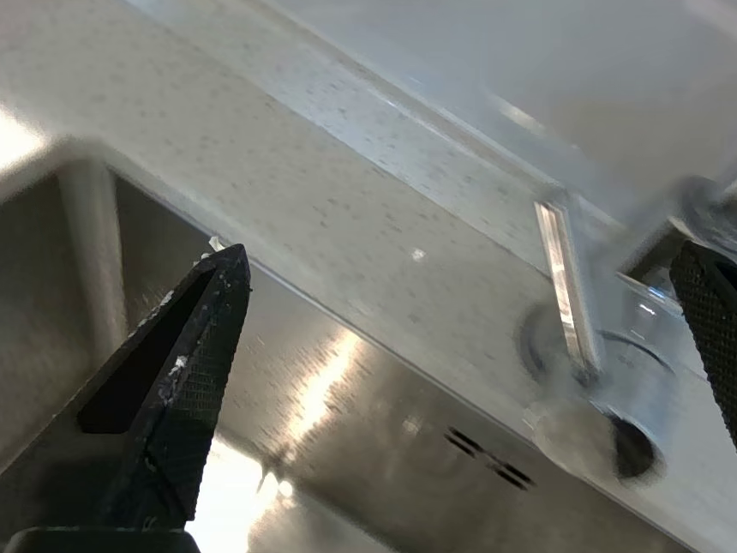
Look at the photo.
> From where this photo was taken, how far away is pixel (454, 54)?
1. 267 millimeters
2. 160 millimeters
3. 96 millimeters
1. 267 millimeters
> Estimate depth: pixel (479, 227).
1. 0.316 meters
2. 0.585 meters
1. 0.316 meters
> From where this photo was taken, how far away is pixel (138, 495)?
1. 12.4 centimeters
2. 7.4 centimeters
2. 7.4 centimeters
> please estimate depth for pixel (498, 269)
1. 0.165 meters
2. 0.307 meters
2. 0.307 meters
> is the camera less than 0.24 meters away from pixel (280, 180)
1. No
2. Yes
1. No
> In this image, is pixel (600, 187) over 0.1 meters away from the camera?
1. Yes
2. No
1. Yes
